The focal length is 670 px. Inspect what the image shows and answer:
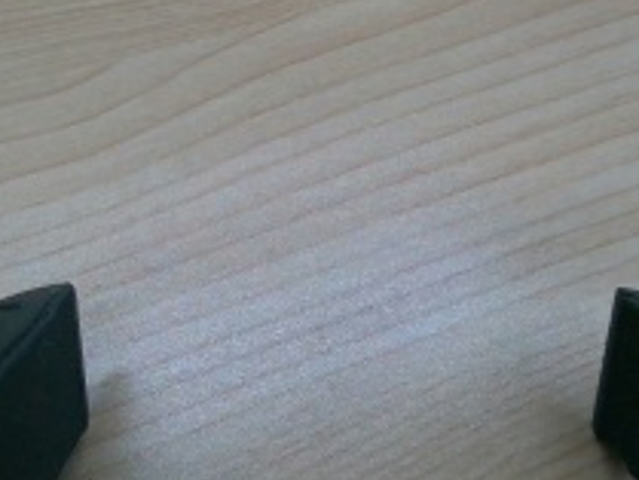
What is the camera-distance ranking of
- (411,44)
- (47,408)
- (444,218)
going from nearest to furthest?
(47,408)
(444,218)
(411,44)

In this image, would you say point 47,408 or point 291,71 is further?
point 291,71

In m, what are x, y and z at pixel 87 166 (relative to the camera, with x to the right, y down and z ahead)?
(-0.044, -0.014, 0.124)

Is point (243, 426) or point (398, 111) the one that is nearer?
point (243, 426)

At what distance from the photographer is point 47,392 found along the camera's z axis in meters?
0.075

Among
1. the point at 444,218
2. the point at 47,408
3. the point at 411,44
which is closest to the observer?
the point at 47,408

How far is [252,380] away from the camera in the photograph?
103 millimetres

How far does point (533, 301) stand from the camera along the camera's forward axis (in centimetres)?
11.4

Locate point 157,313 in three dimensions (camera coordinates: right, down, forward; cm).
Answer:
(-2.7, 1.2, 10.9)

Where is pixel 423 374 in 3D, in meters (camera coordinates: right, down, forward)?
(0.016, 0.022, 0.106)

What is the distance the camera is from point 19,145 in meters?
0.126

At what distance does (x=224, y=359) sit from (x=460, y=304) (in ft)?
0.133

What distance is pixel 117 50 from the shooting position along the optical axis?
141 millimetres

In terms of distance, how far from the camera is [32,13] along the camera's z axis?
14.5cm

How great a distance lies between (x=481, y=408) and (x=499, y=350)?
11 millimetres

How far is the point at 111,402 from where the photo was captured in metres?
0.100

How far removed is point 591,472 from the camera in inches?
3.90

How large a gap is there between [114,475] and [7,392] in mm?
34

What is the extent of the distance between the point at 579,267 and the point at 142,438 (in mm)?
79

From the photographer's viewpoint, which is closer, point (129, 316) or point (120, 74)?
point (129, 316)

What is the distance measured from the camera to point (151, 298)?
11.0cm

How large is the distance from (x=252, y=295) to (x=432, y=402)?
0.112 feet

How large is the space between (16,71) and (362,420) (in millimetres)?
99
